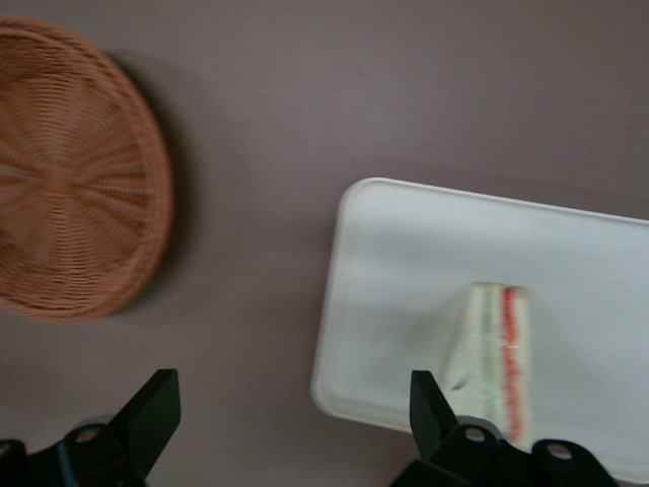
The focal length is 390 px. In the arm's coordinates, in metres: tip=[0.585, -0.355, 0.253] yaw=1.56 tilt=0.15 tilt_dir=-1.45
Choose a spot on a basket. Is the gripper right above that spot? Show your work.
Basket: at (86, 198)
Spot straight below the gripper: (350, 256)
Offset right in the picture ~ -0.285 m
Offset up in the picture ~ 0.060 m
Picture right, in the arm's axes = (cos(yaw), sin(yaw)) = (cos(1.56), sin(1.56)) = (0.011, 1.000)
Picture up, in the arm's axes = (-sin(yaw), cos(yaw)) = (-1.000, 0.011)
Move = offset right * picture right + offset up * picture up = -0.285 * (0.011, 1.000) + 0.060 * (-1.000, 0.011) = (-0.063, -0.284) m
Target = tip + move = (0.585, -0.355) + (-0.063, -0.284) = (0.522, -0.639) m
Length of the move = sqrt((-0.063)**2 + (-0.284)**2) = 0.291 m
Lined up (within 0.02 m)? 0.291 >= 0.02, so no
